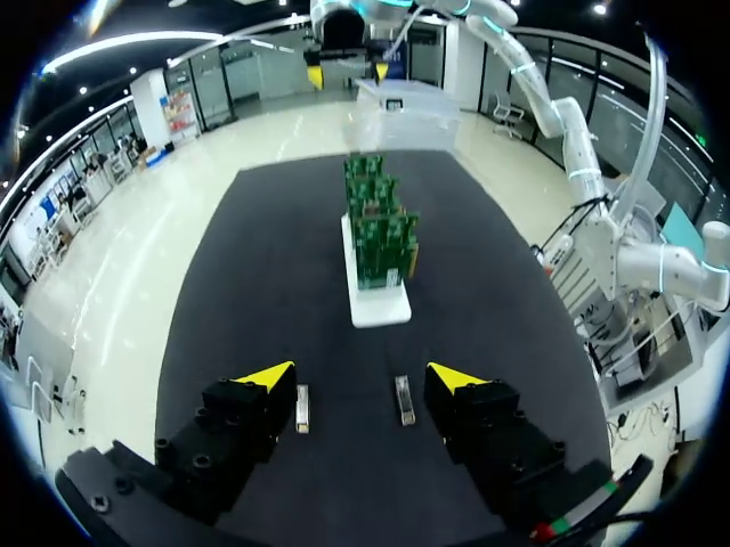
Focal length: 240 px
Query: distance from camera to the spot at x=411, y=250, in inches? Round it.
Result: 10 in.
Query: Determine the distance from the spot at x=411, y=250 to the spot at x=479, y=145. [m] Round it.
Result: 3.63 m.
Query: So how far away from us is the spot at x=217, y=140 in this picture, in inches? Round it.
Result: 132 in.
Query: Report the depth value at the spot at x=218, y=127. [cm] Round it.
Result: 390 cm.
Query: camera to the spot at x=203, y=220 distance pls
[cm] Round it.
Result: 177 cm.
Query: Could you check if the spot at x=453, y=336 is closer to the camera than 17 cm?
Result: No.
